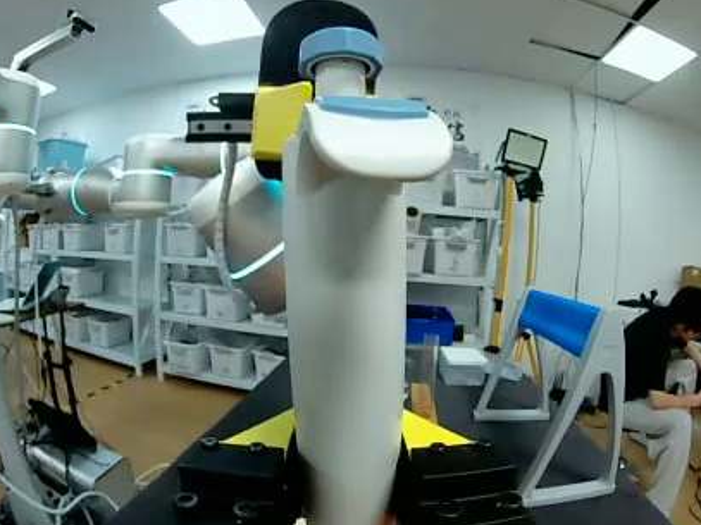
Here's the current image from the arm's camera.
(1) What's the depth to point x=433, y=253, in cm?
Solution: About 219.2 cm.
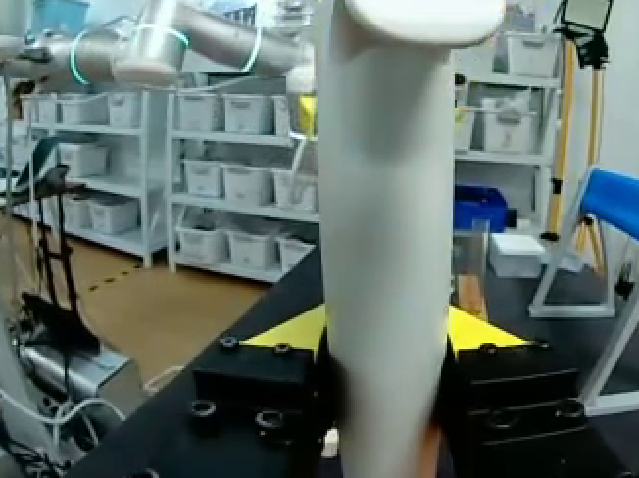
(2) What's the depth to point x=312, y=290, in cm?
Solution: About 78.4 cm.
